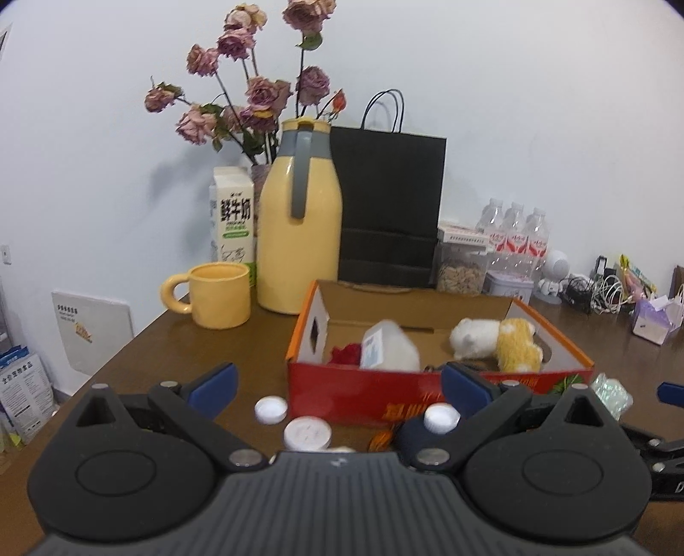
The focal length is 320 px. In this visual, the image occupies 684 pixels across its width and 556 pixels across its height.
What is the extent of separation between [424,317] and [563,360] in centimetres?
22.2

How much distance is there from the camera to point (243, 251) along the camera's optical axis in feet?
1.892

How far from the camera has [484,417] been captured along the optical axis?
74 mm

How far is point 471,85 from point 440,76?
0.077 m

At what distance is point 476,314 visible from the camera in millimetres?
471

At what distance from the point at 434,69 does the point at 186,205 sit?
678mm

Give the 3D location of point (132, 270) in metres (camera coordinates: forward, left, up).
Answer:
(0.772, 0.589, 0.044)

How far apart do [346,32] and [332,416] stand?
0.762 metres

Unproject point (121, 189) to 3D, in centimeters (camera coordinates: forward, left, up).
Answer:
(70.2, 60.1, 26.5)

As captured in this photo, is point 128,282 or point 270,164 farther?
point 128,282

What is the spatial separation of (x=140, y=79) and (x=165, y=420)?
3.074 ft

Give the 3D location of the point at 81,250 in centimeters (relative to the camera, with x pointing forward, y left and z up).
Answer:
(76.1, 81.9, 11.2)

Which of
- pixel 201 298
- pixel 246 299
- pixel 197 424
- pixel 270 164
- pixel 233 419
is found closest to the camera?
pixel 197 424

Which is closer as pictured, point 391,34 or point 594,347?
point 594,347

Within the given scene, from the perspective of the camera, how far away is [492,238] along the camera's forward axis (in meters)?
0.655

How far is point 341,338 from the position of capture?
44.3cm

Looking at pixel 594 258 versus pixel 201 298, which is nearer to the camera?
pixel 201 298

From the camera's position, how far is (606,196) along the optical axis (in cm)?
63.8

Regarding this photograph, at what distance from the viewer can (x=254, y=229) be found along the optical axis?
578 mm

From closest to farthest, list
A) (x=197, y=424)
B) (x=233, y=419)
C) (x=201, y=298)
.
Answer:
(x=197, y=424)
(x=233, y=419)
(x=201, y=298)

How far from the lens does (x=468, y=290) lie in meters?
0.611

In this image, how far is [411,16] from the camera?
539 mm

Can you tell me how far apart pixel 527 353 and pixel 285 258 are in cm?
36.1
